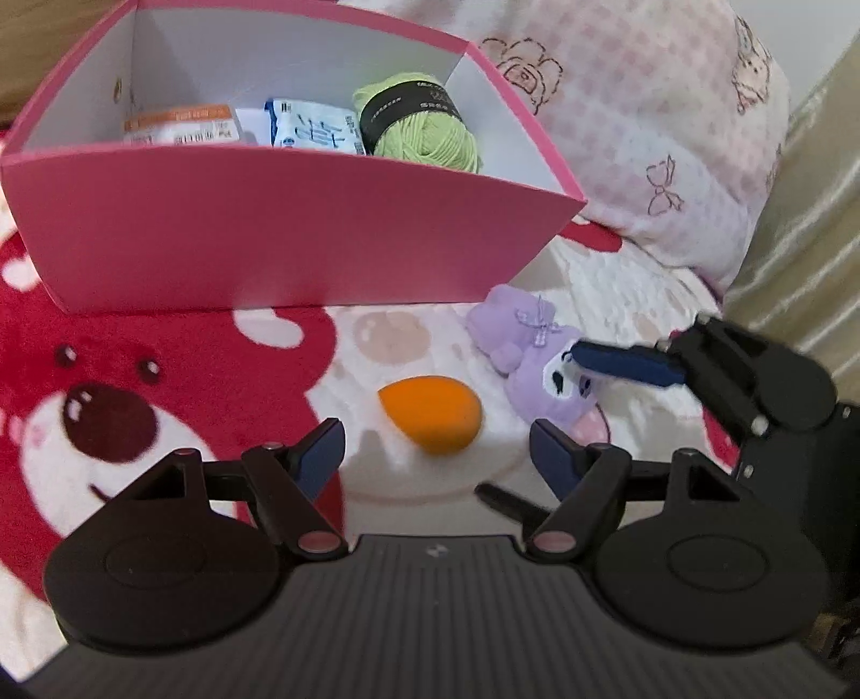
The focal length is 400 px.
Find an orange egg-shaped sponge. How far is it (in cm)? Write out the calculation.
Pixel: (437, 411)
Edges: (403, 379), (471, 441)
Apparent size = √((471 − 403)² + (441 − 379)²) = 92 px
Physical size ≈ 4.7 cm
Distance from the camera = focal length × physical size / apparent size = 400 × 4.7 / 92 = 20.4 cm
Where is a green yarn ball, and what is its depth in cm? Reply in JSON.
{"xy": [425, 137], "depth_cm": 25.1}
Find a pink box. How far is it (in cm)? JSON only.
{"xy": [121, 227], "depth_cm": 11.9}
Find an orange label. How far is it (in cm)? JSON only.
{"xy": [207, 112], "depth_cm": 21.4}
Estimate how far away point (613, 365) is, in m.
0.18
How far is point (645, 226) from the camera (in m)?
0.41
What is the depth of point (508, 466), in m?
0.22
